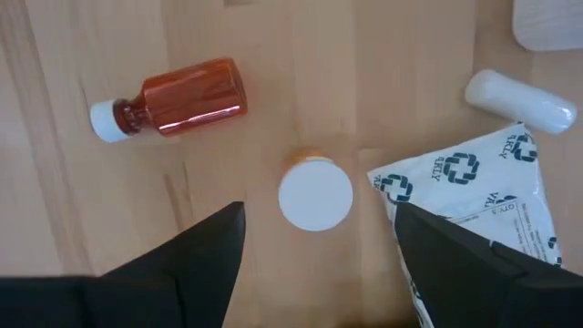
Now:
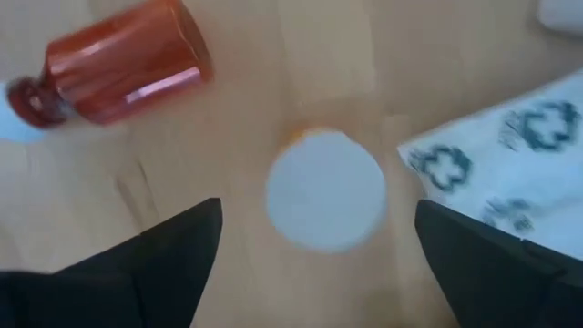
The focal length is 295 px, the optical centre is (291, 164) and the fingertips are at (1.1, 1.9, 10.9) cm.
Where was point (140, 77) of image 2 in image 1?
[200, 107]
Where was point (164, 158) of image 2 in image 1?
[202, 164]
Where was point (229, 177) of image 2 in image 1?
[246, 181]
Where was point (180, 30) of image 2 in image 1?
[232, 80]
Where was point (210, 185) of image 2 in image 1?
[232, 186]
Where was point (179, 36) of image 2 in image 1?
[231, 84]
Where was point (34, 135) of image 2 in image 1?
[122, 138]
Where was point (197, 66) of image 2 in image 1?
[239, 104]
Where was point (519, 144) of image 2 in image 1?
[443, 178]
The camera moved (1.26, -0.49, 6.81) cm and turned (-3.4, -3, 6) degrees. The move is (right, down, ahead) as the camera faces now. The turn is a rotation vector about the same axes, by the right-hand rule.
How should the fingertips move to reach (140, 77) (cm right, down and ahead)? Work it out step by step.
Match in image 1: (200, 107)
Lens distortion: small
Without the rotation = (200, 107) rotated by (3.4, 3, -6) degrees = (209, 99)
Parallax in x = 209 - 140 = 69 px
Pixels from centre = 209 - 291 = -82 px
Depth = (focal length × move right - pixels from centre × move ahead) / parallax = (295 × 1.26 - (-82) × 6.81) / 69 = (371.7 - (-558.42)) / 69 = 930.12 / 69 = 13.5 cm
Right of the camera = (x - centre x) × depth / focal length = (140 - 291) × 13.5 / 295 = -6.9 cm
Down from the camera = (y - centre y) × depth / focal length = (77 - 164) × 13.5 / 295 = -4.0 cm
From the fingertips = (right, down, depth) - fingertips = (-6.9, -4.0, 13.5) - (1.1, 1.9, 10.9) = (-8.0, -5.9, 2.6) cm
If I closed now, would that point be between the fingertips? no
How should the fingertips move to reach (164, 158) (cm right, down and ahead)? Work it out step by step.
Match in image 1: (202, 164)
Lens distortion: small
Without the rotation = (202, 164) rotated by (3.4, 3, -6) degrees = (218, 155)
Parallax in x = 218 - 164 = 54 px
Pixels from centre = 218 - 291 = -73 px
Depth = (focal length × move right - pixels from centre × move ahead) / parallax = (295 × 1.26 - (-73) × 6.81) / 54 = (371.7 - (-497.13)) / 54 = 868.83 / 54 = 16.1 cm
Right of the camera = (x - centre x) × depth / focal length = (164 - 291) × 16.1 / 295 = -6.9 cm
Down from the camera = (y - centre y) × depth / focal length = (158 - 164) × 16.1 / 295 = -0.3 cm
From the fingertips = (right, down, depth) - fingertips = (-6.9, -0.3, 16.1) - (1.1, 1.9, 10.9) = (-8.0, -2.2, 5.2) cm
If I closed now, would that point be between the fingertips? no
